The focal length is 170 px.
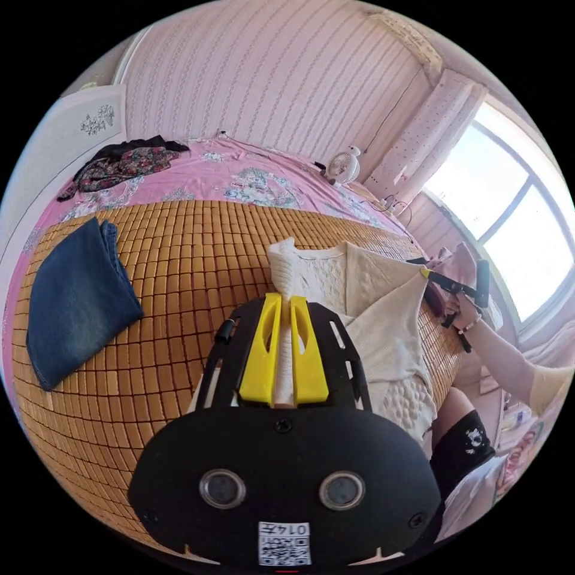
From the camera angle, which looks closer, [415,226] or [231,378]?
[231,378]

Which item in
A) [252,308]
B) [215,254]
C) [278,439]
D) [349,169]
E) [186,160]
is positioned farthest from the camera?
[349,169]

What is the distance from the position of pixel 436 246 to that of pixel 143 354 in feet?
6.781

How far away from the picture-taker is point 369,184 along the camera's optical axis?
63.04 inches

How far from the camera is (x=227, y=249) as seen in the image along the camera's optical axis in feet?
1.119

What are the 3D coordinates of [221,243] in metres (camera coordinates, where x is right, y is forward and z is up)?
(-0.151, 0.345, 0.110)

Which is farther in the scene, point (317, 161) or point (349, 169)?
point (317, 161)

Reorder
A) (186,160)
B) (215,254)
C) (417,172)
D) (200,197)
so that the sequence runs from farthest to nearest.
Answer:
(417,172) > (186,160) > (200,197) > (215,254)

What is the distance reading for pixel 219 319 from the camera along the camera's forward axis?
0.257 meters

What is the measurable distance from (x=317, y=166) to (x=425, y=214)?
1.194 meters

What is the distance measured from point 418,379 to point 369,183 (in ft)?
6.762

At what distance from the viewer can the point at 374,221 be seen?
2.742 feet

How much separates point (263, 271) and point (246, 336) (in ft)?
0.895

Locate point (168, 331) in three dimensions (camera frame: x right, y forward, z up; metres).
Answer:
(-0.186, 0.214, -0.058)

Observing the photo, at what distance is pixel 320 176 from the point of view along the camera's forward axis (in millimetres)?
937

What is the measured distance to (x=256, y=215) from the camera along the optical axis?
17.86 inches

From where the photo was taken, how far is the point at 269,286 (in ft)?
1.074

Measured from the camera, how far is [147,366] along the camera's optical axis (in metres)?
0.175

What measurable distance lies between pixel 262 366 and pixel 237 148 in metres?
1.244

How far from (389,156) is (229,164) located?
1.781m

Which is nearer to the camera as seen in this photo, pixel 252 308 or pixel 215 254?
pixel 252 308

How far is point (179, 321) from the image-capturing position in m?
0.230

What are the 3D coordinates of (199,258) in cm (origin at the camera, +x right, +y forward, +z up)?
(-18.0, 30.4, 6.9)
